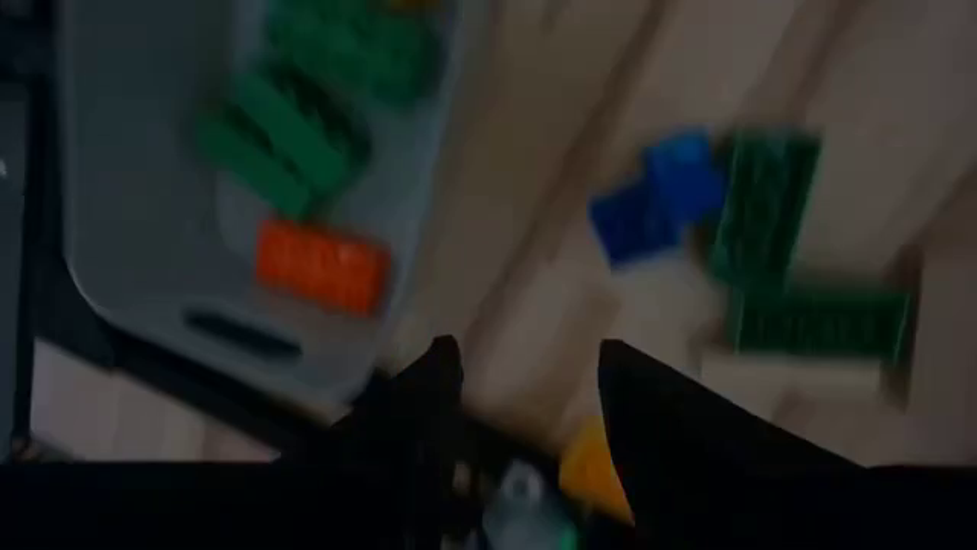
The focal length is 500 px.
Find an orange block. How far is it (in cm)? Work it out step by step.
Location: (319, 263)
Edge pixels: (256, 248), (388, 286)
Apparent size = √((388 - 256)² + (286 - 248)²) = 137 px
True size ≈ 7.0 cm
Depth = focal length × true size / apparent size = 500 × 7.0 / 137 = 25.5 cm
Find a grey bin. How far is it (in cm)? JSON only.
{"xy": [153, 229], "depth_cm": 23.5}
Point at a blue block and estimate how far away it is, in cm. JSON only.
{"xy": [661, 194], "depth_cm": 19.9}
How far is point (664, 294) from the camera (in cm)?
24.2
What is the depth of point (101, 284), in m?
0.213
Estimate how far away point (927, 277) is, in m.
0.205
